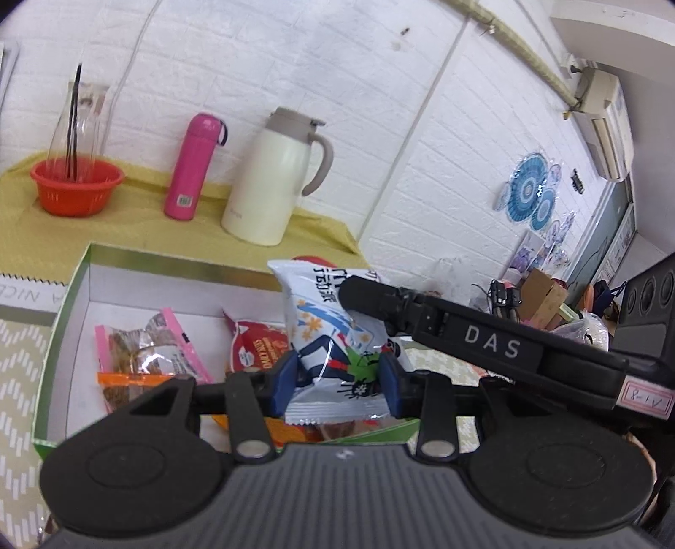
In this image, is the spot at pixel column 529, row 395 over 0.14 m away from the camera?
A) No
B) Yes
A)
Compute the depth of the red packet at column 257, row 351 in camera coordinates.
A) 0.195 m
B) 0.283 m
B)
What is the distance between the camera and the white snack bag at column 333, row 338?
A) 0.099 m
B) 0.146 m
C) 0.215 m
B)
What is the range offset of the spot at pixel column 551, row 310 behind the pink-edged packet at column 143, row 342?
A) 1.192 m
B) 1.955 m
A)
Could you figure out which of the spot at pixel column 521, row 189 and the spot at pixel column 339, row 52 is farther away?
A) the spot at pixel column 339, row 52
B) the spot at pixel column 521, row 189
B)
